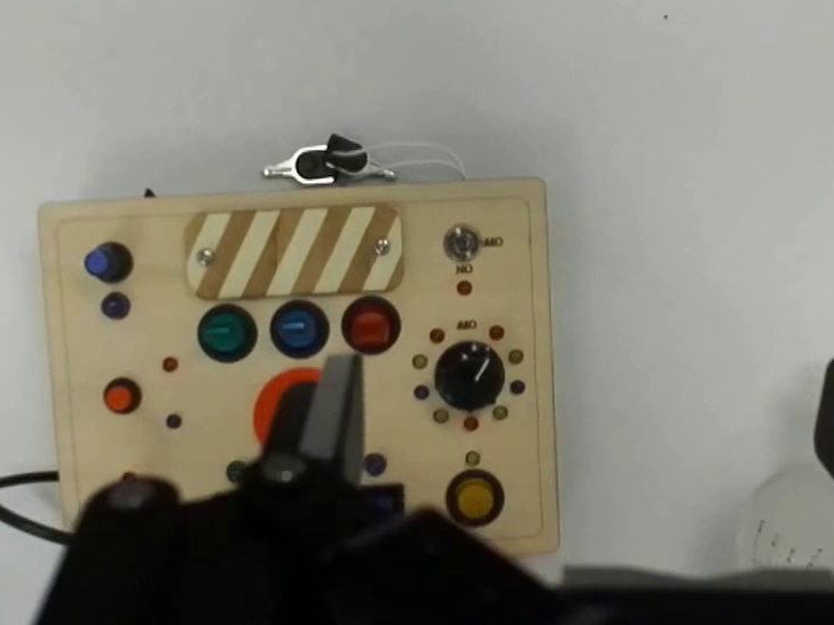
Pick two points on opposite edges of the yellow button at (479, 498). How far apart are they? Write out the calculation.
Physical span ≈ 2.3 cm
Edge pixels: (445, 498), (504, 498)
Apparent span = 504 − 445 = 59 px
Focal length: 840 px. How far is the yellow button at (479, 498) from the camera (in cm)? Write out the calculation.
Distance from the camera = focal length × physical span / apparent span = 840 × 2.3 / 59 = 32.7 cm
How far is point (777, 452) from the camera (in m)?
0.354
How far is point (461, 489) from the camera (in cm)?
32.6
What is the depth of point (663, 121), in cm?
34.5
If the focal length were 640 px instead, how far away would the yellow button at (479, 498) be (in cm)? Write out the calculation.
Distance from the camera = focal length × physical span / apparent span = 640 × 2.3 / 59 = 24.9 cm
